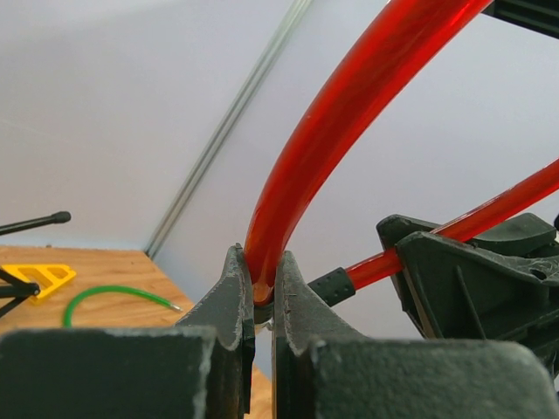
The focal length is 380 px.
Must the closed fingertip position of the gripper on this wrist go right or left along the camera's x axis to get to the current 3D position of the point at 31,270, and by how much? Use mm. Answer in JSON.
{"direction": "left", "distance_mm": 455}

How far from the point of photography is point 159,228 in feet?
3.532

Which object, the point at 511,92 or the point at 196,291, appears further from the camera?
the point at 196,291

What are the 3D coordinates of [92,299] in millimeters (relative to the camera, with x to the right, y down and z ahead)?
(-371, 179, 732)

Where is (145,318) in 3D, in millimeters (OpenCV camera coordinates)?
(-282, 229, 782)

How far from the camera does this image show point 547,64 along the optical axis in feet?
2.461

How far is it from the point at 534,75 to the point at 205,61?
2.272 ft

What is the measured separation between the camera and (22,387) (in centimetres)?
3.1

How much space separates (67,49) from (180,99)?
281mm

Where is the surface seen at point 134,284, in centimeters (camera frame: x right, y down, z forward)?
(-34.0, 17.5, 87.4)

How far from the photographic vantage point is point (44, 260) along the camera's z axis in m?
0.749

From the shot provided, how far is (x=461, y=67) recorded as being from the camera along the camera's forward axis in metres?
0.816

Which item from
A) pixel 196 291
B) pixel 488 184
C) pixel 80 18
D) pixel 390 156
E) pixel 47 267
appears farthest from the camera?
pixel 196 291

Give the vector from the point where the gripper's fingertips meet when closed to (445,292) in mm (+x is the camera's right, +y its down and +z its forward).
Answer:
(91, 24, 46)

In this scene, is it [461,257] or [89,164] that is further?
[89,164]

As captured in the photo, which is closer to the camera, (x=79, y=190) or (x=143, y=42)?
(x=143, y=42)

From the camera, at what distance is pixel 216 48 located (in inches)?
34.64

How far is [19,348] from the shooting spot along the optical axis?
1.30 inches

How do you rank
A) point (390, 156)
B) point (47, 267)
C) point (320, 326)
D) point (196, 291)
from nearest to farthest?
point (320, 326) → point (47, 267) → point (390, 156) → point (196, 291)

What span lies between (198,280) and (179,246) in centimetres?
11.8

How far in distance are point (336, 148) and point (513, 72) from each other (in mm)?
867

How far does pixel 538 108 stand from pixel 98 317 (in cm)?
93.9

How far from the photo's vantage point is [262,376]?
0.089 meters

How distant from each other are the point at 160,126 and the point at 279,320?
0.874 m

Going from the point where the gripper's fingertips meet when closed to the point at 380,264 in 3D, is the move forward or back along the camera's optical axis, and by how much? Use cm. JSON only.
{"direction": "forward", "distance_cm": 4.5}

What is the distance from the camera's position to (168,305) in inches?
34.23

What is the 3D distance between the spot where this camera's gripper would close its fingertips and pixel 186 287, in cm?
95.0
